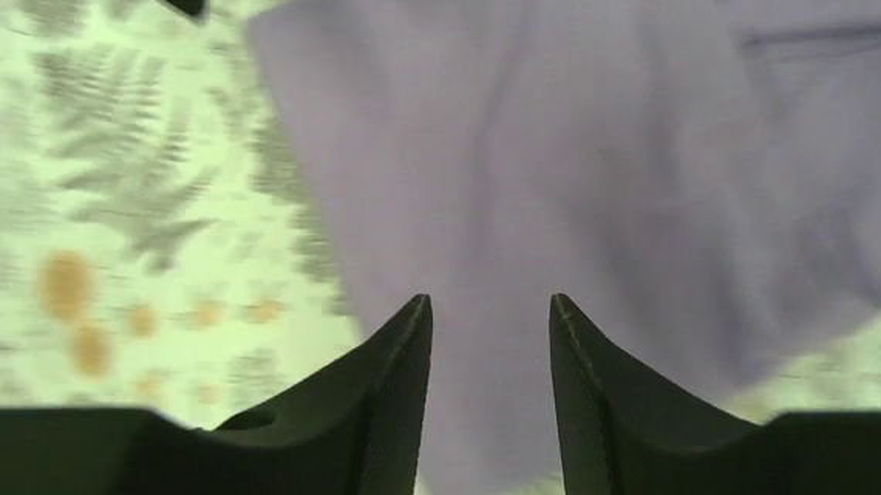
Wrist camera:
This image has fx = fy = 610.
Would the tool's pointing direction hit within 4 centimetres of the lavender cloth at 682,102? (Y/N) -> N
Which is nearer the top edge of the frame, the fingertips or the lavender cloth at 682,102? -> the lavender cloth at 682,102
